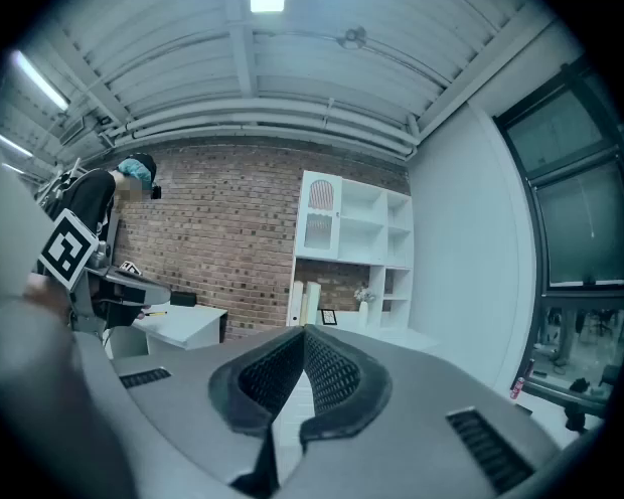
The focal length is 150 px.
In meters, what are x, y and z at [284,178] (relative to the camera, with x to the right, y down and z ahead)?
(-0.262, -0.680, 1.364)

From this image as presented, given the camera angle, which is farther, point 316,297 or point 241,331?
point 241,331

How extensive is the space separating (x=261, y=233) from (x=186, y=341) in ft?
3.123

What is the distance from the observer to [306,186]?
3.451ft

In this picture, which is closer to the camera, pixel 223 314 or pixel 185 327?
pixel 185 327

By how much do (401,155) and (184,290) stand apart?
8.611 feet

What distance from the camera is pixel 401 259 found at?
1258 millimetres

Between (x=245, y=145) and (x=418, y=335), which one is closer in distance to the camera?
(x=418, y=335)

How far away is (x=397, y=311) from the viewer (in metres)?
1.212

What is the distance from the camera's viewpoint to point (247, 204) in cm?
127.7

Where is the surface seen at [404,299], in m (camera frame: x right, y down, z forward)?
(0.750, 0.403, 1.102)

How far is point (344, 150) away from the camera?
152.6 cm

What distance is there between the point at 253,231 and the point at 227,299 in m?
0.624

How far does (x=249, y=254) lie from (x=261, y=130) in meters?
1.331

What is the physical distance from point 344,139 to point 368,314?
168.3 centimetres

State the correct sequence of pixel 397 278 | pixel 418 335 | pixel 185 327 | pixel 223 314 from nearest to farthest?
pixel 185 327 < pixel 418 335 < pixel 223 314 < pixel 397 278

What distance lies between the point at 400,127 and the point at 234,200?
2.032 meters

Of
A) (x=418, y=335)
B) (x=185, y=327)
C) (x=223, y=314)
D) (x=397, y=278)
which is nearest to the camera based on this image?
(x=185, y=327)

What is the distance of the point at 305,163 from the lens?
1.421 m

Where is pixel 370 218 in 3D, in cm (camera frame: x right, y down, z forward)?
(54.5, -28.4, 134.7)

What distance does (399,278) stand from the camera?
4.151ft

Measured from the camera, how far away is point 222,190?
1.254m

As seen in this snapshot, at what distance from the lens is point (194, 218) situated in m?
1.181
